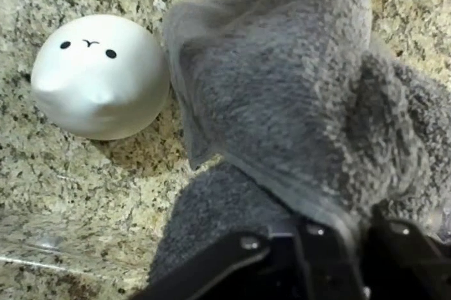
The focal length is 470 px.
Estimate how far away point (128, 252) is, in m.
0.516
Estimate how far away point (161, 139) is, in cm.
53.3
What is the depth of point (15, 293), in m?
0.454
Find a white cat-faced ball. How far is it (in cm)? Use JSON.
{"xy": [101, 77], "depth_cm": 37.2}
